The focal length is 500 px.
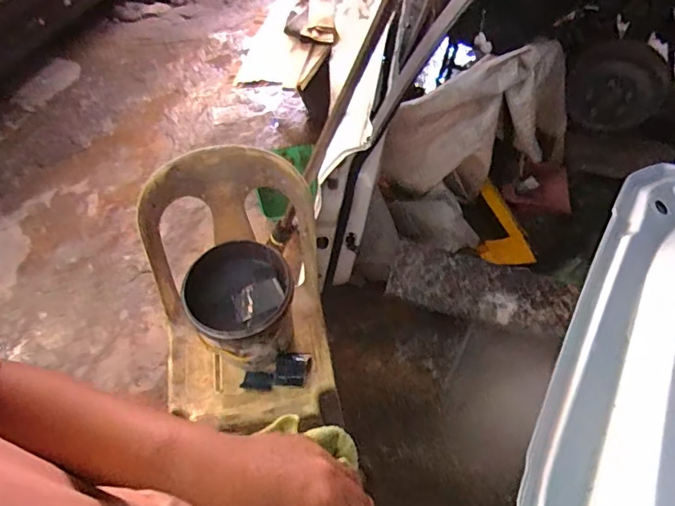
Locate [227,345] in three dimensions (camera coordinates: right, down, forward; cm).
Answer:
(-23.1, 19.3, 103.3)

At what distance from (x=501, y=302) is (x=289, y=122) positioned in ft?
4.496

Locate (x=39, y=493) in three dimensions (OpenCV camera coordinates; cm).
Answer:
(-18.0, 14.5, 29.3)

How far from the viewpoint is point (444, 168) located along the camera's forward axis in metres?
1.619

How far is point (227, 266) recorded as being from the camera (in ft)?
3.626

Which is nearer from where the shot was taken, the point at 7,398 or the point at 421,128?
the point at 7,398

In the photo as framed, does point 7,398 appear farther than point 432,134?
No

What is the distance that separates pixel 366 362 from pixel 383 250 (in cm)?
37.6

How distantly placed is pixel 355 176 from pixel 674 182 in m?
0.657

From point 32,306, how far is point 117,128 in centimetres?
95.0

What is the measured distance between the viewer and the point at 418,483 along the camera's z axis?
1.432 metres

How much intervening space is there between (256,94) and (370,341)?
1.316m

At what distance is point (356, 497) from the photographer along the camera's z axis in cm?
37.2

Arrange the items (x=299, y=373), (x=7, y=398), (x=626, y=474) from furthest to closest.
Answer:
(x=299, y=373) → (x=626, y=474) → (x=7, y=398)

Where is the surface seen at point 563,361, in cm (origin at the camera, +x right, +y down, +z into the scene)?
(21.3, 10.2, 48.0)

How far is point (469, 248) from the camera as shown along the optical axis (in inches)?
60.89

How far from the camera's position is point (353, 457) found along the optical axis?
452 mm

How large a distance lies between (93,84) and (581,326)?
262.3 cm

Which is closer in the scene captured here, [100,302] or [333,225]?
[333,225]

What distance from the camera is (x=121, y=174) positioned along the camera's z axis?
2119 mm

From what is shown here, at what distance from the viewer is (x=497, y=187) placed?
1987 millimetres

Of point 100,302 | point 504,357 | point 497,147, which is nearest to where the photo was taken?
point 504,357

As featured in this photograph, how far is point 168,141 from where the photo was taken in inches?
90.38
